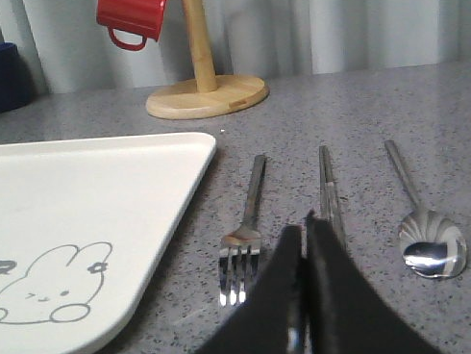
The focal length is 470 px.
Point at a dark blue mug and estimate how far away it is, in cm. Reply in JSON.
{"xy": [14, 87], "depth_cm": 62.4}
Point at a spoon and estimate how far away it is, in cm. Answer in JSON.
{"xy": [433, 244], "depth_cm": 26.9}
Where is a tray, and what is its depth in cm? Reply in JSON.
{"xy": [88, 211], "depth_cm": 35.3}
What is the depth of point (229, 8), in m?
0.638
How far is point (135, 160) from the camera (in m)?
0.433
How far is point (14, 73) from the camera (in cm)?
62.4
